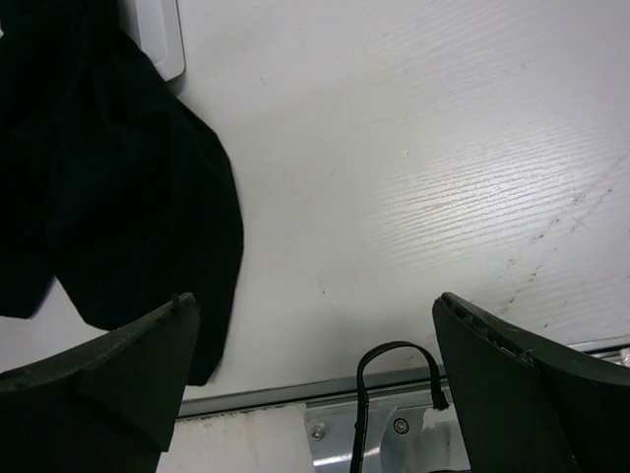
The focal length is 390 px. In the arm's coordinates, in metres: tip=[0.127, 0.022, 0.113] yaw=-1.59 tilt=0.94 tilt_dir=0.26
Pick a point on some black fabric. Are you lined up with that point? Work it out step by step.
Black fabric: pixel (119, 199)
Spot straight below the gripper: (382, 280)
Gap right in the image ≈ -0.197 m
Gap up in the image ≈ 0.062 m
Image right, in the arm's axes = (cos(yaw), sin(yaw)) = (cos(-1.59), sin(-1.59)) = (-0.019, -1.000)
Image up, in the arm's axes = (-sin(yaw), cos(yaw)) = (1.000, -0.019)
Move = gap right * image right + gap up * image up = -0.197 * (-0.019, -1.000) + 0.062 * (1.000, -0.019) = (0.066, 0.196) m
Goal = tip + move = (0.127, 0.022) + (0.066, 0.196) = (0.193, 0.218) m
Distance to move = sqrt(0.066^2 + 0.196^2) = 0.207 m
Lined up (within 0.02 m)? 0.207 >= 0.02, so no
